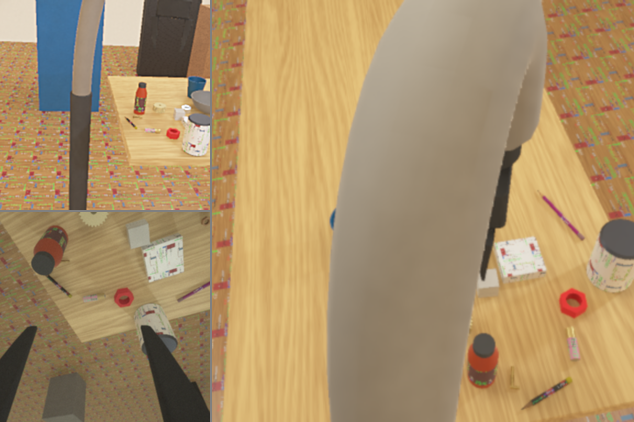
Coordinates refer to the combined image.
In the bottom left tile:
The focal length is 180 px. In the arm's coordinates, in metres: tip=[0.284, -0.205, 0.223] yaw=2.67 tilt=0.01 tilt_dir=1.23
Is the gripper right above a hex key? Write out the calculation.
Hex key: at (64, 261)
Going straight down, the gripper lands at: (93, 232)
Offset right in the image ≈ -0.059 m
Offset up in the image ≈ -0.052 m
Image right, in the arm's axes = (cos(yaw), sin(yaw)) = (cos(2.67), sin(2.67)) = (-0.891, 0.454)
Image up, in the arm's axes = (-sin(yaw), cos(yaw)) = (-0.454, -0.891)
Move = offset right × image right + offset up × image up = -0.059 × (-0.891, 0.454) + (-0.052) × (-0.454, -0.891) = (0.076, 0.020) m
Goal = tip + move = (0.284, -0.205) + (0.076, 0.020) = (0.360, -0.185) m
Distance to move = √(0.076² + 0.020²) = 0.079 m
Lined up (within 0.02 m)? 0.079 ≥ 0.02, so no
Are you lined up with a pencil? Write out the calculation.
Pencil: at (59, 286)
Going straight down, the gripper lands at: (93, 232)
Offset right in the image ≈ -0.077 m
Offset up in the image ≈ -0.107 m
Image right, in the arm's axes = (cos(yaw), sin(yaw)) = (cos(2.67), sin(2.67)) = (-0.891, 0.454)
Image up, in the arm's axes = (-sin(yaw), cos(yaw)) = (-0.454, -0.891)
Move = offset right × image right + offset up × image up = -0.077 × (-0.891, 0.454) + (-0.107) × (-0.454, -0.891) = (0.117, 0.060) m
Goal = tip + move = (0.284, -0.205) + (0.117, 0.060) = (0.401, -0.145) m
Distance to move = √(0.117² + 0.060²) = 0.131 m
Lined up (within 0.02 m)? 0.131 ≥ 0.02, so no
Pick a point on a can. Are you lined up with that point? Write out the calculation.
Can: at (158, 323)
Going straight down, the gripper lands at: (93, 232)
Offset right in the image ≈ 0.134 m
Offset up in the image ≈ -0.159 m
Image right, in the arm's axes = (cos(yaw), sin(yaw)) = (cos(2.67), sin(2.67)) = (-0.891, 0.454)
Image up, in the arm's axes = (-sin(yaw), cos(yaw)) = (-0.454, -0.891)
Move = offset right × image right + offset up × image up = 0.134 × (-0.891, 0.454) + (-0.159) × (-0.454, -0.891) = (-0.047, 0.203) m
Goal = tip + move = (0.284, -0.205) + (-0.047, 0.203) = (0.237, -0.002) m
Distance to move = √((-0.047)² + 0.203²) = 0.208 m
Lined up (within 0.02 m)? 0.208 ≥ 0.02, so no
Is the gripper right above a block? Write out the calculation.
Block: at (138, 233)
Going straight down, the gripper lands at: (93, 232)
Offset right in the image ≈ 0.076 m
Offset up in the image ≈ 0.006 m
Image right, in the arm's axes = (cos(yaw), sin(yaw)) = (cos(2.67), sin(2.67)) = (-0.891, 0.454)
Image up, in the arm's axes = (-sin(yaw), cos(yaw)) = (-0.454, -0.891)
Move = offset right × image right + offset up × image up = 0.076 × (-0.891, 0.454) + 0.006 × (-0.454, -0.891) = (-0.070, 0.029) m
Goal = tip + move = (0.284, -0.205) + (-0.070, 0.029) = (0.214, -0.176) m
Distance to move = √((-0.070)² + 0.029²) = 0.076 m
Lined up (within 0.02 m)? 0.076 ≥ 0.02, so no
